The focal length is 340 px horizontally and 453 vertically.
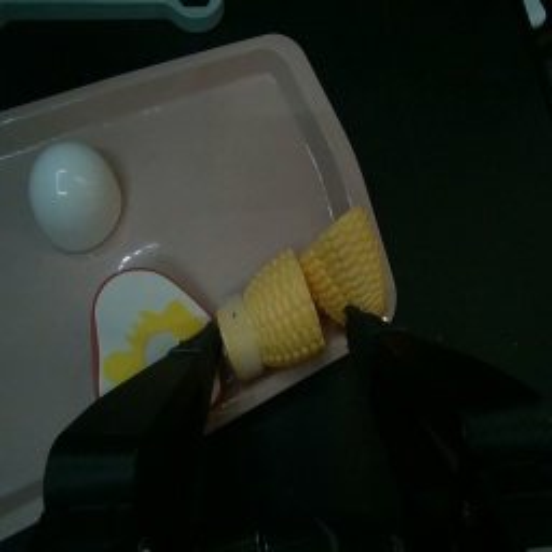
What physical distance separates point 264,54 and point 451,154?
0.420 feet

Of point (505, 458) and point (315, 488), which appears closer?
point (505, 458)

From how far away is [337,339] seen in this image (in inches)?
6.51

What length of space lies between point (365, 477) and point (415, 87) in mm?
187

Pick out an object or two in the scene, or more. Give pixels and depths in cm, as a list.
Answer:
- pink tray (259, 98): 20.4 cm

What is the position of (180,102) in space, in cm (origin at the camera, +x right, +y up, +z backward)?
(-5.3, 7.8, -19.6)

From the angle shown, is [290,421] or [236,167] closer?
[290,421]

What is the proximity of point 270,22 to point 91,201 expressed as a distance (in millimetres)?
146

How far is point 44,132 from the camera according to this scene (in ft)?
0.580

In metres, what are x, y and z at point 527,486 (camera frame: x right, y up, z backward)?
(0.053, -0.032, -0.068)

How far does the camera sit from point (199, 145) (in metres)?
0.190

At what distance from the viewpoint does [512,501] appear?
6.6 centimetres

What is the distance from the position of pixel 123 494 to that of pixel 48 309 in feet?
0.387

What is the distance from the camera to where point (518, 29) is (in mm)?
252

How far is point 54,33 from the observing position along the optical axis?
0.647 feet

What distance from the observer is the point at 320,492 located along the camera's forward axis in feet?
0.506

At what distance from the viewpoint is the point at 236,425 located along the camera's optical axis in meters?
0.157
